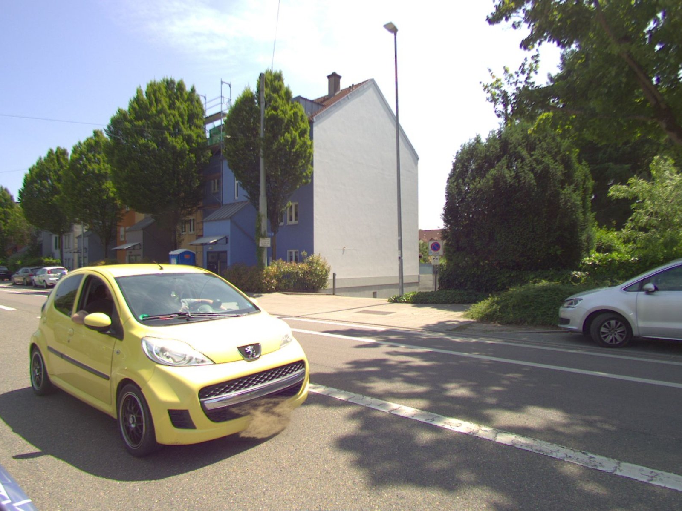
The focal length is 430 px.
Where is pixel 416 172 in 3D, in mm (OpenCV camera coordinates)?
(5684, -6144, 32525)

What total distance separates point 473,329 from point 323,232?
15.0 meters

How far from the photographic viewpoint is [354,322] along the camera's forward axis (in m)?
11.5

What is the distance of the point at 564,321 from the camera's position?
862 cm

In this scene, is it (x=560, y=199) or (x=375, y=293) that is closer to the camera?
(x=560, y=199)

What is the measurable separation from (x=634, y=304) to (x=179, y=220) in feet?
88.4

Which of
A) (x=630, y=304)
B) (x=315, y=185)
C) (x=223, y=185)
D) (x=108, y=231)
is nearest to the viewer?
(x=630, y=304)

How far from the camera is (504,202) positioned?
47.6 feet

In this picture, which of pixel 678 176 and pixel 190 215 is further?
pixel 190 215

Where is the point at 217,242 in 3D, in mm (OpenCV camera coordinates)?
(-7435, -766, 25227)

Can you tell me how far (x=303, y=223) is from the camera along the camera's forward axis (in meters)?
24.2

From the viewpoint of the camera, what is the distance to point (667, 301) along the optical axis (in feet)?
24.2

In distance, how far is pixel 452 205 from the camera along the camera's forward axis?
620 inches

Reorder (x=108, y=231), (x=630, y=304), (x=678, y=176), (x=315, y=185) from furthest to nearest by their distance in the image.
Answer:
(x=108, y=231)
(x=315, y=185)
(x=678, y=176)
(x=630, y=304)

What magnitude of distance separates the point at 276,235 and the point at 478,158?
11.1m

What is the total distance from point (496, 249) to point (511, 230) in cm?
81

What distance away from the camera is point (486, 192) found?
14.7 meters

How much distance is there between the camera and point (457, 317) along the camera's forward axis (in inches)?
467

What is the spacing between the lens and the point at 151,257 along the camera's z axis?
3215 centimetres

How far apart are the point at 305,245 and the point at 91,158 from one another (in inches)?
862

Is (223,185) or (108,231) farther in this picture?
(108,231)

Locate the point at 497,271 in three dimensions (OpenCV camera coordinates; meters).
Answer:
(5.63, 0.54, 15.59)

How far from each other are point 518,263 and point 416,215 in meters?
17.4
